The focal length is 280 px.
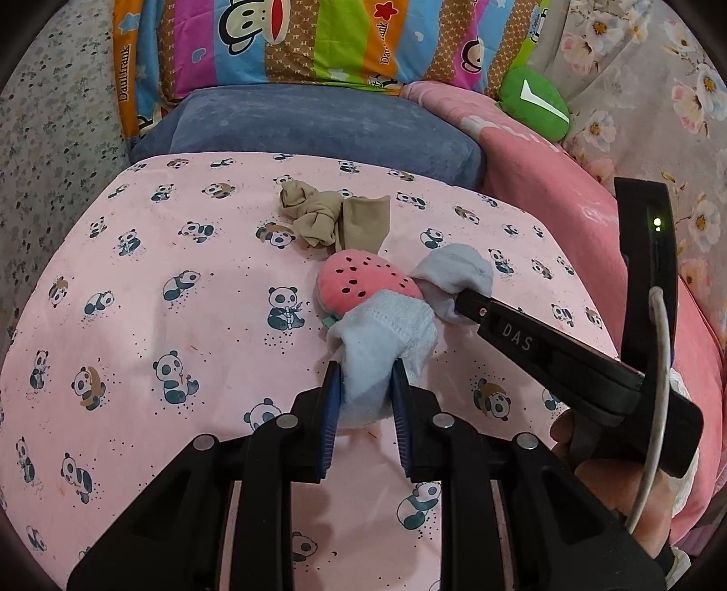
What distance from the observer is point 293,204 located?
8.70 inches

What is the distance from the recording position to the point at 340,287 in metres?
0.168

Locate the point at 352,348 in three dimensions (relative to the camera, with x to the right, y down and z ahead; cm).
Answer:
(-0.5, 2.2, 11.3)

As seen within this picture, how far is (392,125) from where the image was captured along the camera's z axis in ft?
1.777

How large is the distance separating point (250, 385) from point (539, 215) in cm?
61.1

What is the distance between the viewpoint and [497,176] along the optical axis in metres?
0.598

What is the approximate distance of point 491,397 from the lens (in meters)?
0.181

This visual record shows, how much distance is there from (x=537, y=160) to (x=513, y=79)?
674 mm

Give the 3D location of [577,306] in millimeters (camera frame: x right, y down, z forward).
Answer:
(266, 14, 275)

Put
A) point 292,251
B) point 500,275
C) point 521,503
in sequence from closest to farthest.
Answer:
point 521,503 < point 292,251 < point 500,275

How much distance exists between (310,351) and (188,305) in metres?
0.095

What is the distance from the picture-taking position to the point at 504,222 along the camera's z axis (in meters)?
0.347

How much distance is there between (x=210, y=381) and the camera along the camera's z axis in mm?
145

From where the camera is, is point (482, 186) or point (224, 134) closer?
point (224, 134)

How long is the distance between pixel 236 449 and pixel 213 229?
0.210 meters

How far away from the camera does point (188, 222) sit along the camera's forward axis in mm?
221

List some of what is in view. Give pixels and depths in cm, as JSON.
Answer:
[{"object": "light blue sock", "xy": [386, 337], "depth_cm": 11.7}, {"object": "beige knotted stocking", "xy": [331, 217], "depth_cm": 20.7}, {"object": "pink strawberry plush", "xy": [364, 282], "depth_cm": 17.3}, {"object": "panda-print sheet", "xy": [136, 282], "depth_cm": 17.0}]

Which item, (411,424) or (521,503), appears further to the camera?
(411,424)
